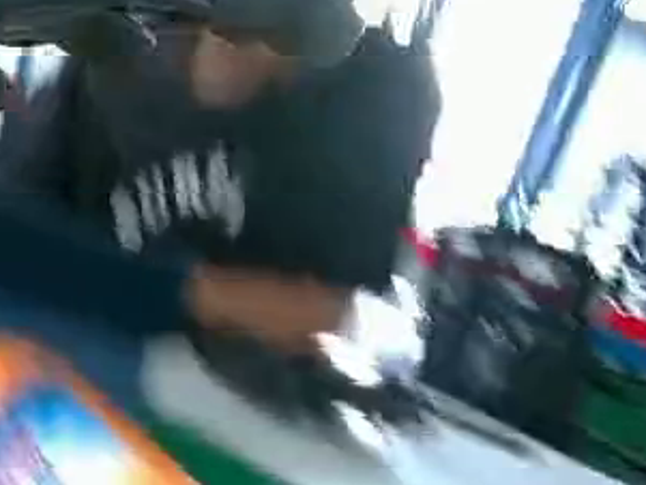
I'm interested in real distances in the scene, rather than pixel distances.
* **Euclidean distance the spot at <327, 245> to the spot at <286, 187>:** 7.0 centimeters.
* **distance from the spot at <273, 194> to the spot at <316, 327>:** 13.3 centimeters.
* **farther from camera (the spot at <76, 284> vs the spot at <286, 187>):** The spot at <286, 187>.
* **the spot at <316, 327> distance to camera:** 87.3 centimeters.
